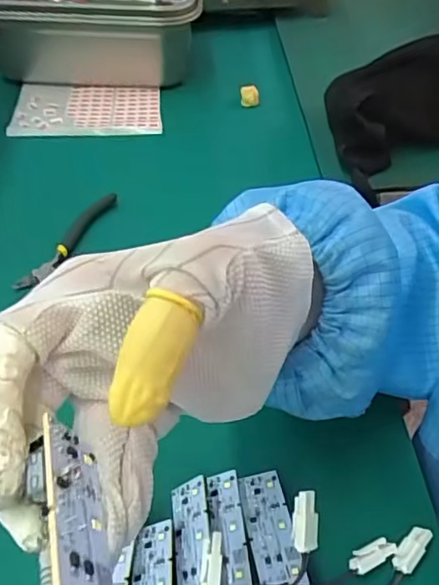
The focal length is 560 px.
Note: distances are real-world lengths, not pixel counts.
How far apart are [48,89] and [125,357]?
55.2 centimetres

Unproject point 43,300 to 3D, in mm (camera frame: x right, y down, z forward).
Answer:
(-56, 3, 182)

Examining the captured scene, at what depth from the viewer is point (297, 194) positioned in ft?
0.81

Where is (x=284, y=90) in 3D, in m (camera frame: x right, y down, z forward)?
(0.078, -0.238, 0.670)

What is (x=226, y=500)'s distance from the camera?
0.30 meters

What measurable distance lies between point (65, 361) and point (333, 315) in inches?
4.50

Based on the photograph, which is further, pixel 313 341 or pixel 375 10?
pixel 375 10

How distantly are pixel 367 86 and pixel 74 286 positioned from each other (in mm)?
408

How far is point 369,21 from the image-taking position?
0.82 m

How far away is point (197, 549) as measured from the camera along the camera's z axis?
27.8 cm

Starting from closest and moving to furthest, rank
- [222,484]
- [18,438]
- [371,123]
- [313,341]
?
[18,438], [313,341], [222,484], [371,123]

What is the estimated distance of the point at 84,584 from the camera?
133 millimetres

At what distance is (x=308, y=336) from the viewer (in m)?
0.25

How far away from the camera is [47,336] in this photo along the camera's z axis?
180 millimetres

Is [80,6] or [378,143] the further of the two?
[80,6]

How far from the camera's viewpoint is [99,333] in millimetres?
183

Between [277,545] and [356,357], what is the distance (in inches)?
4.57

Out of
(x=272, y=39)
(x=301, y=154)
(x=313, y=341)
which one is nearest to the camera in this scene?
(x=313, y=341)

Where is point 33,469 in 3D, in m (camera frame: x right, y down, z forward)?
(-0.051, 0.048, 0.154)

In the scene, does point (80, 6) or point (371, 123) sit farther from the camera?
point (80, 6)

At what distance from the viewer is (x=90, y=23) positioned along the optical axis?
1.886ft

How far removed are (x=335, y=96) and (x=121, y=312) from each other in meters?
0.44

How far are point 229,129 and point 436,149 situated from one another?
0.714 feet
